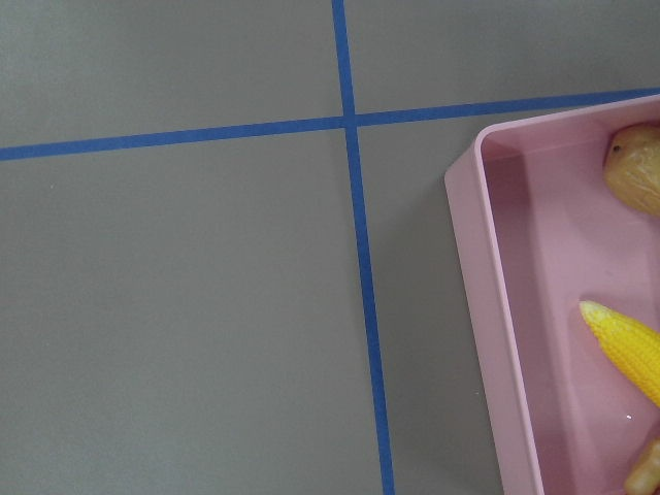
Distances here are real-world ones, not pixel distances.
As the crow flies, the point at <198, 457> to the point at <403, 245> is 246 millimetres.
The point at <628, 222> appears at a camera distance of 412 millimetres.
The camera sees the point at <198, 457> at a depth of 399 millimetres.
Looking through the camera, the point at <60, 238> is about 391 millimetres away.
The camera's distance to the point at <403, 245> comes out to 405 millimetres.
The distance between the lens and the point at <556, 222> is 409 millimetres.
